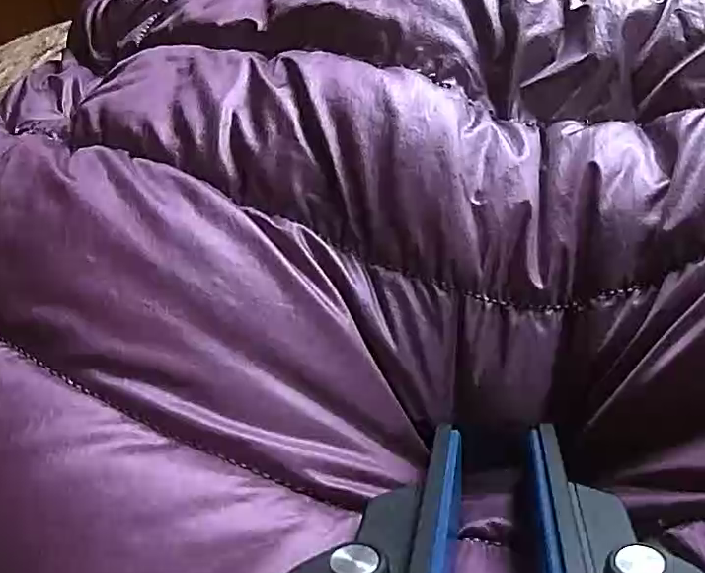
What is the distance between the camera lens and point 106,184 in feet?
0.459

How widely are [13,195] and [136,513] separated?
3.56 inches

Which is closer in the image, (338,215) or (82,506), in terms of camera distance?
(82,506)

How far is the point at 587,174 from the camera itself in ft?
0.418

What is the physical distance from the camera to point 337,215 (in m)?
0.135

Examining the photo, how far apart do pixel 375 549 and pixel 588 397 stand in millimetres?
57

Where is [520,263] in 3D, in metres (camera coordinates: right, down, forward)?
(0.035, -0.005, 0.123)

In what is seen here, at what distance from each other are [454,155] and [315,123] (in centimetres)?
3.5

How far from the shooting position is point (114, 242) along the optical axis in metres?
0.125

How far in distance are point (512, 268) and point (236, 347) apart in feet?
0.193

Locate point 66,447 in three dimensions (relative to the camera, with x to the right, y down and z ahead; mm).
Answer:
(-56, 29, 105)

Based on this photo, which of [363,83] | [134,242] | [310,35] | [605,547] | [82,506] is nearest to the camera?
[605,547]

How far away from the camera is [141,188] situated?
137mm

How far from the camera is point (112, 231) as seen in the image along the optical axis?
0.127m

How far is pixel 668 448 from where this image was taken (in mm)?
97

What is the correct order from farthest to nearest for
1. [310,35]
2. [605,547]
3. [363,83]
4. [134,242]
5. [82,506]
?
[310,35] > [363,83] > [134,242] > [82,506] > [605,547]

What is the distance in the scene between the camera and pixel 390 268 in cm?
12.9

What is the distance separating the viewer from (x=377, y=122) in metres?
0.141

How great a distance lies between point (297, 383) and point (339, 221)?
0.038 meters

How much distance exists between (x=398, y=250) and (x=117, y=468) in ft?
0.238

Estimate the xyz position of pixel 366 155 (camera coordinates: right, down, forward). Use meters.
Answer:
(0.003, -0.030, 0.137)

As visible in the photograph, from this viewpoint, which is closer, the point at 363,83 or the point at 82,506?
the point at 82,506

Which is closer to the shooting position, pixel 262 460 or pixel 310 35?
pixel 262 460
